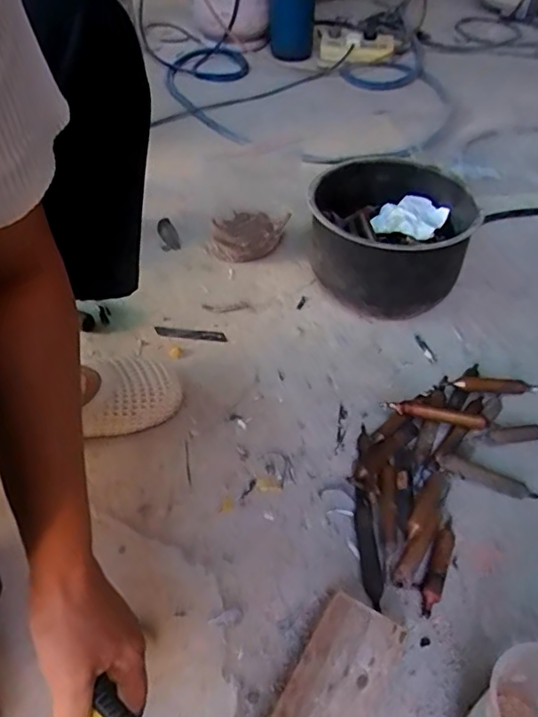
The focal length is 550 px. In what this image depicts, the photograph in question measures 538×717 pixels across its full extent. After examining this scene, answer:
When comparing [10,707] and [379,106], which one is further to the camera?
[379,106]

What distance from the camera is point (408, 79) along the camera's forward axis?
1238mm

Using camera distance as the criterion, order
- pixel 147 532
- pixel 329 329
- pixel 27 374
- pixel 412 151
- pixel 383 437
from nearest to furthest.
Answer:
pixel 27 374
pixel 147 532
pixel 383 437
pixel 329 329
pixel 412 151

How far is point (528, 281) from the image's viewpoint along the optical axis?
0.837m

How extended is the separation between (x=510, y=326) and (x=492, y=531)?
299 millimetres

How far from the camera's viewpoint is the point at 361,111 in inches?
48.27

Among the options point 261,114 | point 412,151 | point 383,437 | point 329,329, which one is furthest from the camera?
point 261,114

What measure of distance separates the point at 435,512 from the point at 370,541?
0.079 m

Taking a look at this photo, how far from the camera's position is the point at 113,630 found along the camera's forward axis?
0.376 meters

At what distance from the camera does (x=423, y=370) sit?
72.7cm

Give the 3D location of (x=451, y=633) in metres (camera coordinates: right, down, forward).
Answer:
(0.174, 0.262, 0.529)

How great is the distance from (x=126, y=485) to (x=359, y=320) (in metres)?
0.387

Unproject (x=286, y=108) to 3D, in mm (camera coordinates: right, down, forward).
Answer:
(39, -563, 1251)

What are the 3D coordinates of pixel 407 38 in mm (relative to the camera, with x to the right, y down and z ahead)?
(341, -790, 1370)

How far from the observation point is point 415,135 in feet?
3.619

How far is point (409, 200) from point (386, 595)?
55.4 centimetres

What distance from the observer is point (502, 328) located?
2.488 ft

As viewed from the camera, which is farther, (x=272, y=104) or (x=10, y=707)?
(x=272, y=104)

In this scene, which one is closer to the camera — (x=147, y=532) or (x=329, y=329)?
(x=147, y=532)

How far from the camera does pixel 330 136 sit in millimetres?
1171

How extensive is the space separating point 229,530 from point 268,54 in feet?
3.819

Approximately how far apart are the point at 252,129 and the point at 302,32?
0.384 m

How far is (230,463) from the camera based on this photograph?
0.641 meters
